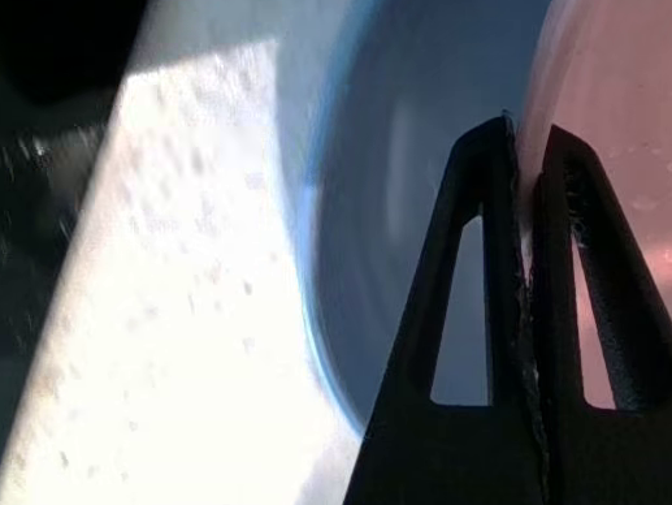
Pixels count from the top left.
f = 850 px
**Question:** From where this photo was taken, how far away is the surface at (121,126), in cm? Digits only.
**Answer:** 14.4

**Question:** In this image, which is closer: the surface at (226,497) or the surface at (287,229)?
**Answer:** surface at (287,229)

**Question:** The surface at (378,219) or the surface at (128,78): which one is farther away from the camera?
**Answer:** surface at (378,219)

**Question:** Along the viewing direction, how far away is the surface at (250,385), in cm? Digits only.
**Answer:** 18.3

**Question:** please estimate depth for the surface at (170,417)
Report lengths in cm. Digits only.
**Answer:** 18.1

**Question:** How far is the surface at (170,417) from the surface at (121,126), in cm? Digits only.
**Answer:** 6.6

